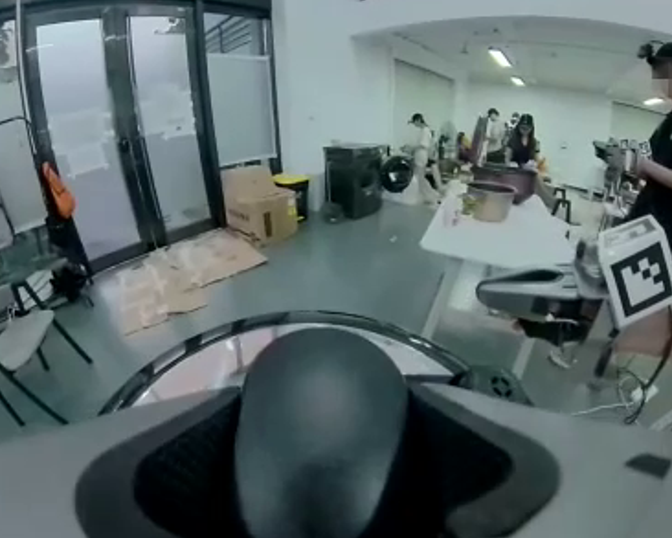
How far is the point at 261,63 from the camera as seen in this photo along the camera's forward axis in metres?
2.795

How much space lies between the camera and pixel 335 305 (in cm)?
192.0

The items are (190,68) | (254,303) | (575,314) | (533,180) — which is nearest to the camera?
(575,314)

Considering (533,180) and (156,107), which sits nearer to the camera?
(533,180)

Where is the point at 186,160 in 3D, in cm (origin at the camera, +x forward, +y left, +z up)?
(257.9, 158.4, 114.3)

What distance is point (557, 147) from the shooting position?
5.232m

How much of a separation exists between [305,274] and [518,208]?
62.71 inches

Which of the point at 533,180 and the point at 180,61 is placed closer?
the point at 533,180

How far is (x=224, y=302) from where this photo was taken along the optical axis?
75.79 inches

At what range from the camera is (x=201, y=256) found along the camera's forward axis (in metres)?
2.526

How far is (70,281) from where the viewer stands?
1.725 meters

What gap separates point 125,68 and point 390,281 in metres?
3.039

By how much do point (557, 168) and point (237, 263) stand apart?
7.277 m

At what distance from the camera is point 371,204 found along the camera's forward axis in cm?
352.5

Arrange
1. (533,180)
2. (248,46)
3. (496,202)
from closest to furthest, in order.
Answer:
(496,202) < (533,180) < (248,46)

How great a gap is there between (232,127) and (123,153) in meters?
1.254

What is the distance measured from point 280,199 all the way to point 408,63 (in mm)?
4181

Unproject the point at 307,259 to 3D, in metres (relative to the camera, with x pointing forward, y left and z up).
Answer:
(2.485, 0.256, 0.082)

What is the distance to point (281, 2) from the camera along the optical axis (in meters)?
2.365

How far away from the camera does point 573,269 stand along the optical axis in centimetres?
23.9

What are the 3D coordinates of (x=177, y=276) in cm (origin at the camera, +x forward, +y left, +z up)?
(220.1, 137.7, -7.5)

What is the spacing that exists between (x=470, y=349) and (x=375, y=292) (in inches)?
30.61

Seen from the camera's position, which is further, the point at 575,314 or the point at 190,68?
the point at 190,68
